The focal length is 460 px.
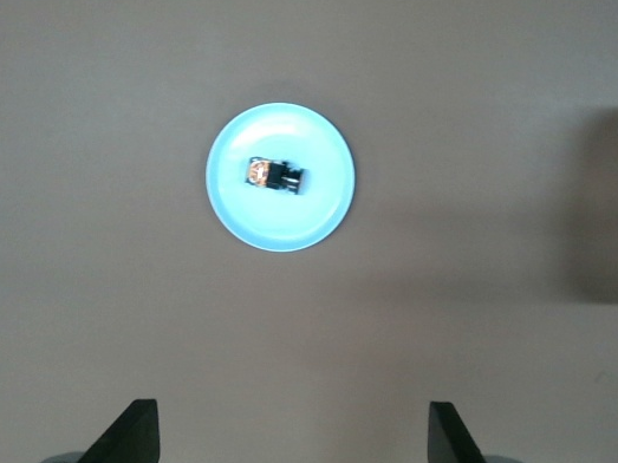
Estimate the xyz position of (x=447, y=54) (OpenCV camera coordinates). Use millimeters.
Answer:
(169, -215, 562)

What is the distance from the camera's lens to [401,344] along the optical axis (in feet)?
2.050

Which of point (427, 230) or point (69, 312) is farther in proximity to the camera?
point (69, 312)

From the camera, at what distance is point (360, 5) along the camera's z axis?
0.559 metres

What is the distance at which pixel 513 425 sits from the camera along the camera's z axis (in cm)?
63.5

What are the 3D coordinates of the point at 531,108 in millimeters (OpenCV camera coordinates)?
(276, -153, 566)

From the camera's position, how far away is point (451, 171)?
584 millimetres

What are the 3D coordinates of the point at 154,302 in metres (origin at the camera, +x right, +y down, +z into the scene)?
(-0.214, 0.099, 0.634)

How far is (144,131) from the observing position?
0.598 metres

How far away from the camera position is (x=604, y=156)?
1.869 ft

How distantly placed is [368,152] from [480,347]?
1.014 ft

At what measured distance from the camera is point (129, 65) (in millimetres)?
586

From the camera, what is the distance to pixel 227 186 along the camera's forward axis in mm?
597

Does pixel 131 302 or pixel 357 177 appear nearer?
pixel 357 177

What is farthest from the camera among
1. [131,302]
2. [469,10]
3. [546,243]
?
[131,302]

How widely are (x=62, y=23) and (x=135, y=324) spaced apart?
0.396 m

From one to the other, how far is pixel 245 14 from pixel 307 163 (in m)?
0.193

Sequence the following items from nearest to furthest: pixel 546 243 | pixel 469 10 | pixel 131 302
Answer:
pixel 469 10
pixel 546 243
pixel 131 302

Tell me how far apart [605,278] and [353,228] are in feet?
1.129

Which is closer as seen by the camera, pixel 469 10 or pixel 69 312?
pixel 469 10

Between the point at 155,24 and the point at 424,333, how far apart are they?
52.8cm

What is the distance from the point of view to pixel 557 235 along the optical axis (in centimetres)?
58.9

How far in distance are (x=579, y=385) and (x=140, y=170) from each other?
2.201 ft
